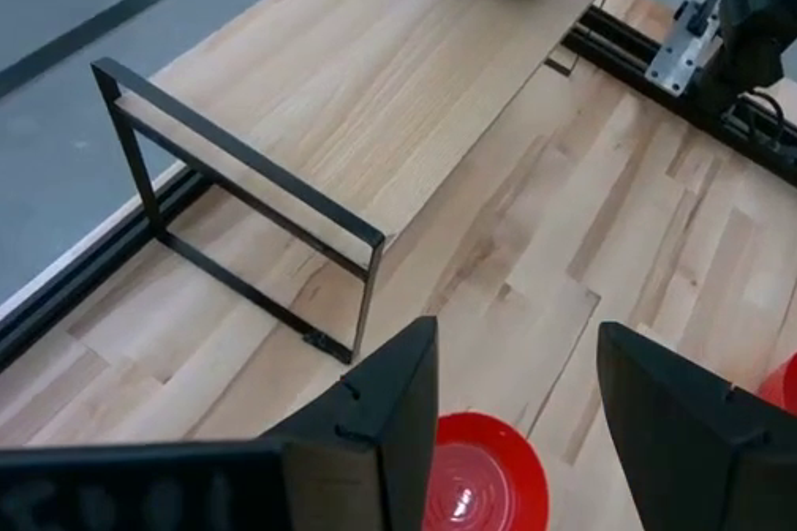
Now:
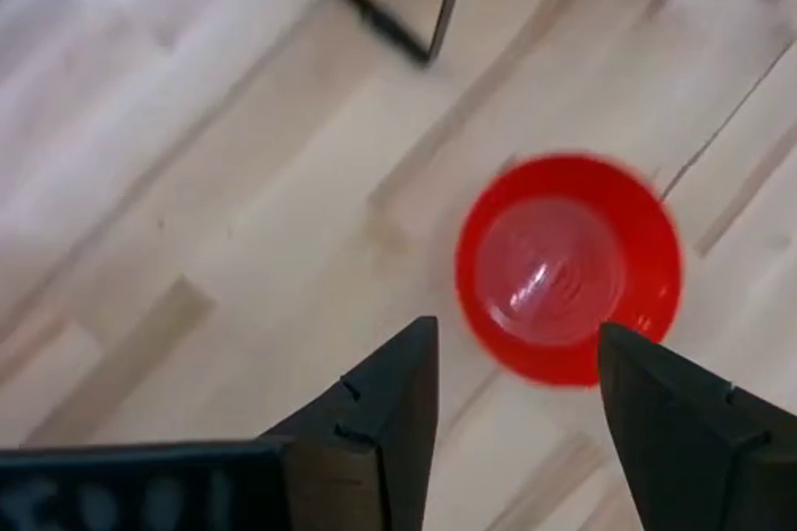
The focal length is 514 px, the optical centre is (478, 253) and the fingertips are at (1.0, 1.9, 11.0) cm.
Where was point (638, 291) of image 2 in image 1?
[523, 507]
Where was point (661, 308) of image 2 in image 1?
[539, 519]
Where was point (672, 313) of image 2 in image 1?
[546, 522]
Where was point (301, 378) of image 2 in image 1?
out of view
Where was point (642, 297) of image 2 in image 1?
[528, 512]
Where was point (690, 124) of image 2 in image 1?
[540, 371]
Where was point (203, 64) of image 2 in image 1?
[194, 387]
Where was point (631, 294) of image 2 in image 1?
[520, 509]
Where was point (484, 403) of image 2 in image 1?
out of view
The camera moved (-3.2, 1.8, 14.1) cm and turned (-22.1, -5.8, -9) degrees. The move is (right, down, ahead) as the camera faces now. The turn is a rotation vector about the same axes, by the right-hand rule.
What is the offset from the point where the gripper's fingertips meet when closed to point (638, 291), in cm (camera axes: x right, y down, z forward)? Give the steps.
Match in image 1: (523, 507)
Lens distortion: small
Without the rotation = (523, 507) rotated by (22.1, 5.8, 9) degrees = (547, 300)
Disparity in x = 547 − 638 = -91 px
Pixels from centre = 547 − 478 = 69 px
Depth = (focal length × move right − pixels from centre × move ahead) / disparity = (514 × (-3.2) − 69 × 14.1) / (-91) = (-1644.8 − 972.9) / (-91) = -2617.7 / (-91) = 28.8 cm
Right of the camera = (x − centre x) × depth / focal length = (638 − 478) × 28.8 / 514 = 9.0 cm
Down from the camera = (y − centre y) × depth / focal length = (291 − 253) × 28.8 / 514 = 2.1 cm
Offset = (right, down, depth) − fingertips = (9.0, 2.1, 28.8) − (1.0, 1.9, 11.0) = (8.0, 0.2, 17.8) cm
Between the fingers? no
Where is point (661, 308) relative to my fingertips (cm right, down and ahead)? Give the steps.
Match in image 1: (539, 519)
Lens distortion: small
Without the rotation = (539, 519) rotated by (22.1, 5.8, 9) degrees = (559, 312)
Disparity in x = 559 − 661 = -102 px
Pixels from centre = 559 − 478 = 81 px
Depth = (focal length × move right − pixels from centre × move ahead) / disparity = (514 × (-3.2) − 81 × 14.1) / (-102) = (-1644.8 − 1142.1) / (-102) = -2786.9 / (-102) = 27.3 cm
Right of the camera = (x − centre x) × depth / focal length = (661 − 478) × 27.3 / 514 = 9.7 cm
Down from the camera = (y − centre y) × depth / focal length = (308 − 253) × 27.3 / 514 = 2.9 cm
Offset = (right, down, depth) − fingertips = (9.7, 2.9, 27.3) − (1.0, 1.9, 11.0) = (8.7, 1.0, 16.3) cm
Between the fingers? no
